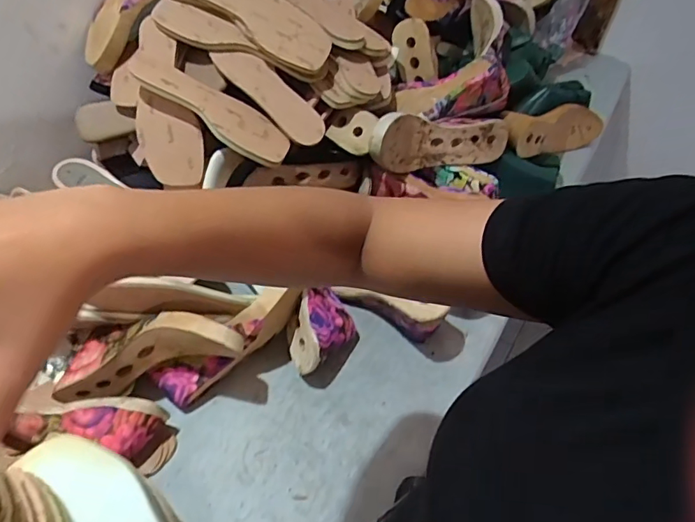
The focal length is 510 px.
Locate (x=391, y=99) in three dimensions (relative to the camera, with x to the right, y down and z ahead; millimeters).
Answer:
(69, -254, 800)

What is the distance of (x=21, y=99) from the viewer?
2.349ft

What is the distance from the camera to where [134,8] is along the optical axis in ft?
2.328

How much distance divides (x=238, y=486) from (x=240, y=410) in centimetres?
9.3

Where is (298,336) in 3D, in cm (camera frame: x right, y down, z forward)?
(-6.4, 9.8, 66.2)

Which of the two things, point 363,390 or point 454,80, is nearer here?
point 363,390

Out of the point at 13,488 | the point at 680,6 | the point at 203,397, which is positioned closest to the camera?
the point at 13,488

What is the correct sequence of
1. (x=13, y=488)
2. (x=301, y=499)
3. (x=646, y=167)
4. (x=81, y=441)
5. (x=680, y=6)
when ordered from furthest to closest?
(x=646, y=167)
(x=680, y=6)
(x=301, y=499)
(x=81, y=441)
(x=13, y=488)

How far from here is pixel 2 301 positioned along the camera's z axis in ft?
0.645

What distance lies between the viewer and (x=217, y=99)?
2.244 feet

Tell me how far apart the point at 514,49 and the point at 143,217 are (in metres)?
0.956

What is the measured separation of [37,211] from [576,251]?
0.823ft

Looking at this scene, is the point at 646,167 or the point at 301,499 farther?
the point at 646,167

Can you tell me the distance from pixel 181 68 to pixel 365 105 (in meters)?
0.263

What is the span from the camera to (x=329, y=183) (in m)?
0.740

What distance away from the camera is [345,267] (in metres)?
0.345

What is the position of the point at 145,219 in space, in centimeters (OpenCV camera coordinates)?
(-9.5, -1.9, 23.9)

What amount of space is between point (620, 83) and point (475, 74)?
60.1 centimetres

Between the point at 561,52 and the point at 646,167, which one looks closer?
the point at 561,52

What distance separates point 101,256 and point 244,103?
0.527 meters

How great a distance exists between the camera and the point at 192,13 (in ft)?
2.324

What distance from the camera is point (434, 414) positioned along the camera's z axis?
0.636 meters

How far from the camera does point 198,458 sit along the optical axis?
0.612 meters
